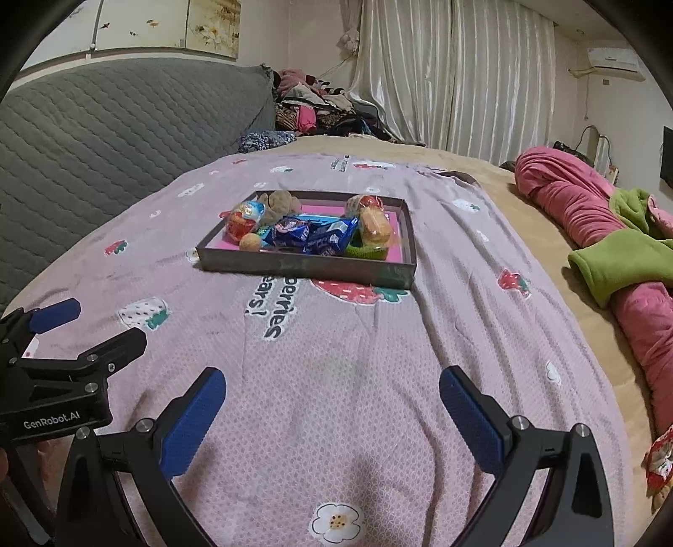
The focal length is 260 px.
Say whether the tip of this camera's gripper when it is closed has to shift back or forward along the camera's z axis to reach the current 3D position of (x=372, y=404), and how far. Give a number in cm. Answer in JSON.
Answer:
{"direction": "forward", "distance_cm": 5.3}

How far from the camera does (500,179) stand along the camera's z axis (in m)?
0.901

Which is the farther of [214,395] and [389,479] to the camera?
[389,479]

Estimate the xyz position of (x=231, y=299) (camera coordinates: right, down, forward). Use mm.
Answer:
(-120, 7, 288)

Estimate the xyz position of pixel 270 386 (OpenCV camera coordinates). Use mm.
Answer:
(-51, 74, 194)

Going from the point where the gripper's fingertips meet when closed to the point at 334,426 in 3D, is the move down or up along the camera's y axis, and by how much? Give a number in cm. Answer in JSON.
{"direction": "down", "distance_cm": 5.8}

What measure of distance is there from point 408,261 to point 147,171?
2.856 feet

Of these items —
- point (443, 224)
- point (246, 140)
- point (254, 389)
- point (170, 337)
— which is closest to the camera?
point (254, 389)

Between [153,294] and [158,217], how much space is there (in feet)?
0.971

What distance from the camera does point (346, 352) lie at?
0.223 meters

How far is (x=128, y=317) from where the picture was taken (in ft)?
0.785

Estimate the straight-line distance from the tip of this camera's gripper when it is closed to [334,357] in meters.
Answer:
0.091

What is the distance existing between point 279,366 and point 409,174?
2.251 feet

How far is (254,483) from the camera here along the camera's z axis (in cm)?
13.0

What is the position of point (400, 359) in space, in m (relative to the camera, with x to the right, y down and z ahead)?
(0.058, 0.057, 0.218)

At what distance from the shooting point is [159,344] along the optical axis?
22.0 centimetres

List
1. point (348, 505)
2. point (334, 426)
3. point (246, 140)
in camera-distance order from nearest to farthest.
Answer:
1. point (348, 505)
2. point (334, 426)
3. point (246, 140)

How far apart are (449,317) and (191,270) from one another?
0.344 m

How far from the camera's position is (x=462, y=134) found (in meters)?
2.017

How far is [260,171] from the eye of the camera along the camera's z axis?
0.683m

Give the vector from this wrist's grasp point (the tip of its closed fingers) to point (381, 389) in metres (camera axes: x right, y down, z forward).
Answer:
(0.037, 0.039, 0.064)

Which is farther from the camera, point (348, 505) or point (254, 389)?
point (254, 389)

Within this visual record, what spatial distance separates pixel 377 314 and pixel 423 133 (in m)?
2.601

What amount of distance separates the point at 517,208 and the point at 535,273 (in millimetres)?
402

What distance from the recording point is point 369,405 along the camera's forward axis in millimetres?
181

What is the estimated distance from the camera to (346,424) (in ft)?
0.556
